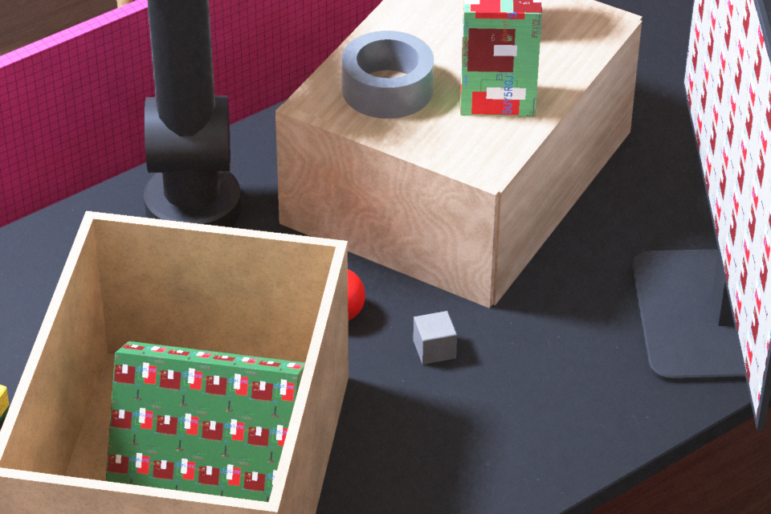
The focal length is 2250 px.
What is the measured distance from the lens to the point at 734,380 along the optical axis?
8.740ft

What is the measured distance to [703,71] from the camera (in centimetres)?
272.0

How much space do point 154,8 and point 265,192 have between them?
0.374 metres

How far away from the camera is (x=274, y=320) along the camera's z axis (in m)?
2.602

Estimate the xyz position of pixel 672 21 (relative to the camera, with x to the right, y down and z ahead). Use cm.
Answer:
(40.5, -33.2, 317.4)

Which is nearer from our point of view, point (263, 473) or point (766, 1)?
point (263, 473)

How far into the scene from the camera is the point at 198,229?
99.45 inches

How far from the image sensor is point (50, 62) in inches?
111.80

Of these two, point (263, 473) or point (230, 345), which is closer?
point (263, 473)

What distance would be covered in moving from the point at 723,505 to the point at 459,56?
1023 millimetres

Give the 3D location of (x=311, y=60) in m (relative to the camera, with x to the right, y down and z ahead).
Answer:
(-0.103, -0.273, 3.135)

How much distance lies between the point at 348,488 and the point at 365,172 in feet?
1.330

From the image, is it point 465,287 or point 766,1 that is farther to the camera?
point 766,1

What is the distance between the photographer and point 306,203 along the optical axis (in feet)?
9.216

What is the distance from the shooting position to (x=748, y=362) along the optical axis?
248.1 centimetres

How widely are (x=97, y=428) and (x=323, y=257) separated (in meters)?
0.337

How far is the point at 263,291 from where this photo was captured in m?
2.573
